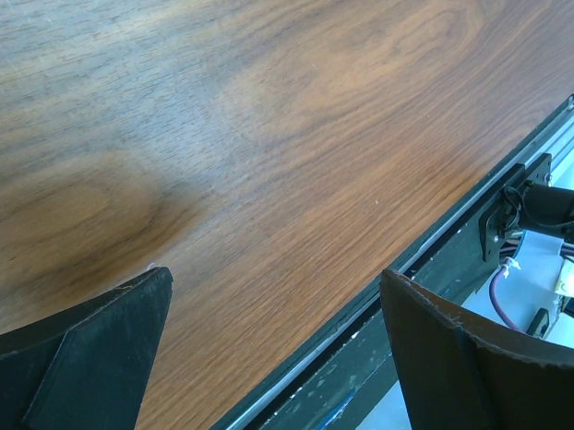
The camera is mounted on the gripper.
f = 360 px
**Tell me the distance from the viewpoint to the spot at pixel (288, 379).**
287 millimeters

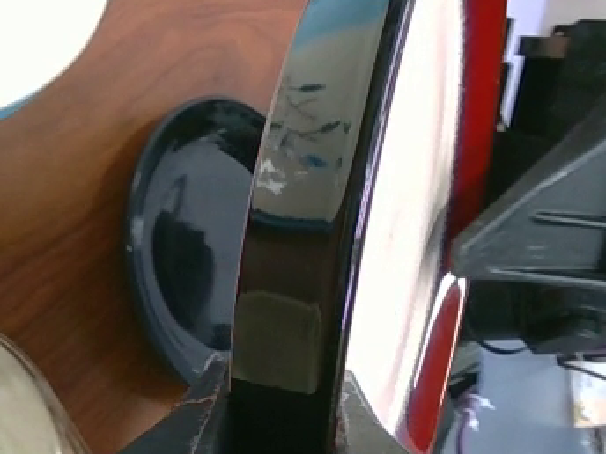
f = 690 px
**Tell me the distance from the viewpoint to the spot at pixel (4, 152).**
252 millimeters

